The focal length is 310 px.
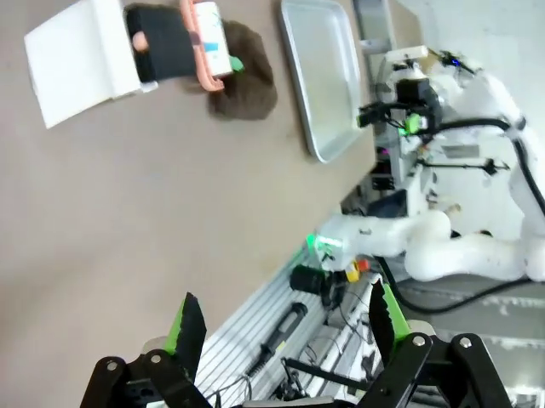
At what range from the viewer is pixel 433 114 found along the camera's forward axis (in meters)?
0.494

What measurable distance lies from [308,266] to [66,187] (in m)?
0.779

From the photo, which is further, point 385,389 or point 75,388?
point 75,388

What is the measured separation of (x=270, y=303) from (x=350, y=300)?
453 mm

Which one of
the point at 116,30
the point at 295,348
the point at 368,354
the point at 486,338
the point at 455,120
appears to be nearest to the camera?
the point at 116,30

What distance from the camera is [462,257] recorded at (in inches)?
26.17

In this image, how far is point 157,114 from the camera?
0.335 meters

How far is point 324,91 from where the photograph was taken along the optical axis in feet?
2.181

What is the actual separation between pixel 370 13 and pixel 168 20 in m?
4.126

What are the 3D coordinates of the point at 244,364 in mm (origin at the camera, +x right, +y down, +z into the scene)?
(-88, 377, 740)

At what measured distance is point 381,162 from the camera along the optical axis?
2226mm

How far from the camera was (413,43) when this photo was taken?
2150 millimetres

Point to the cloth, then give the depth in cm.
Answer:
[243,80], 39.9 cm

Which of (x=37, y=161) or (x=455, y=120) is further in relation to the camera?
(x=455, y=120)

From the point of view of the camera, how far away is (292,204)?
0.594 metres

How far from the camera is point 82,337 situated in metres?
0.275

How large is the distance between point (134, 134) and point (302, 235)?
40.8 cm

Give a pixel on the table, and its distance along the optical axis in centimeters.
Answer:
[128,212], 31.9 centimeters

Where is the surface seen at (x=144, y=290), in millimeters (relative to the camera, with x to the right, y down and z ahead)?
(-164, 86, 344)
